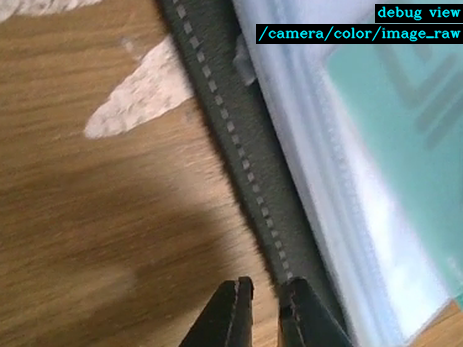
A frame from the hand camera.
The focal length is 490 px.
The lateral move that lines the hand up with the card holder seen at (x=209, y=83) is one centimetre left.
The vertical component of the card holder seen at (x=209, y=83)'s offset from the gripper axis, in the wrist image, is four centimetres up.
